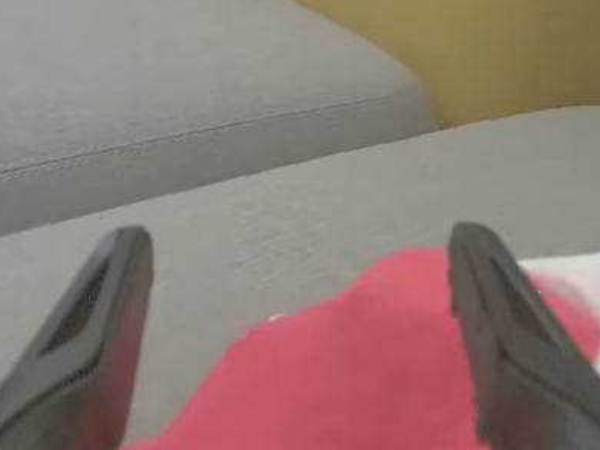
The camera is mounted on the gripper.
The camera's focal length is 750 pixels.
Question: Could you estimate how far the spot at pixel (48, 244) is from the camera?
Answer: Somewhere near 33.0 centimetres.

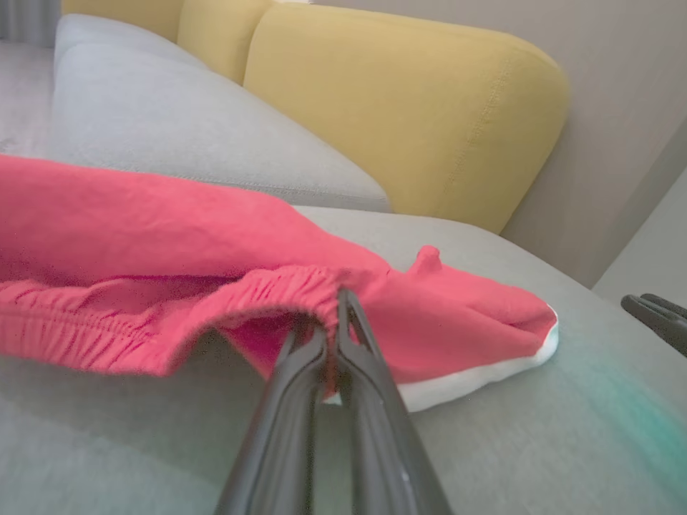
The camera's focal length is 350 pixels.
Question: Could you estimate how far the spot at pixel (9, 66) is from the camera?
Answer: Somewhere near 180.5 centimetres.

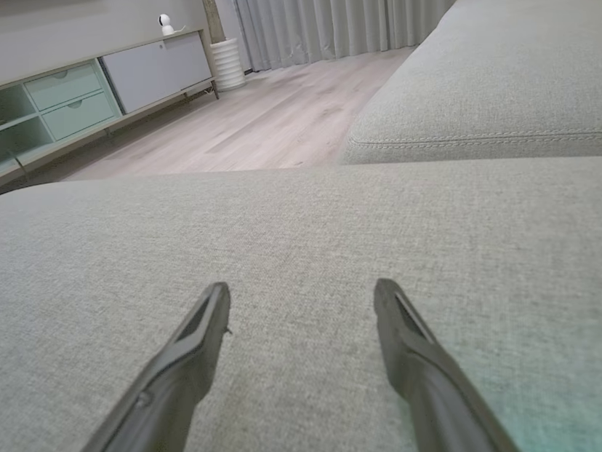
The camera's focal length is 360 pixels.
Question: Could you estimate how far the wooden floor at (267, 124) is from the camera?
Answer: Somewhere near 192.4 centimetres.

